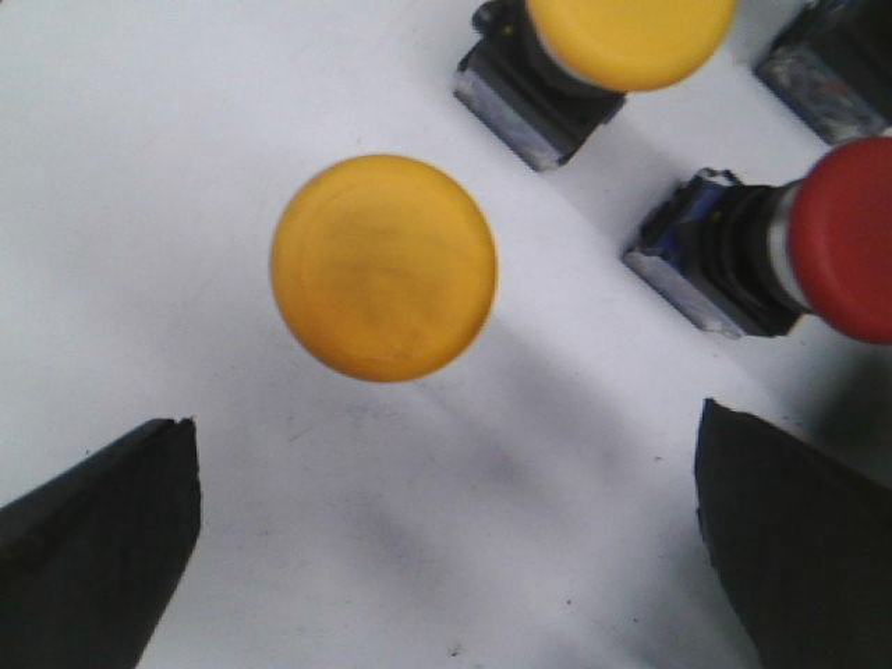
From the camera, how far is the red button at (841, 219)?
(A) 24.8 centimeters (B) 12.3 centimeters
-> B
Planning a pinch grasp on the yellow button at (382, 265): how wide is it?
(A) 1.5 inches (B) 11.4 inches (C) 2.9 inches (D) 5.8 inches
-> A
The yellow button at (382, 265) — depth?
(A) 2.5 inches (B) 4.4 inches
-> B
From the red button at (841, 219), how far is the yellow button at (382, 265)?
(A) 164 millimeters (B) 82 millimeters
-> B
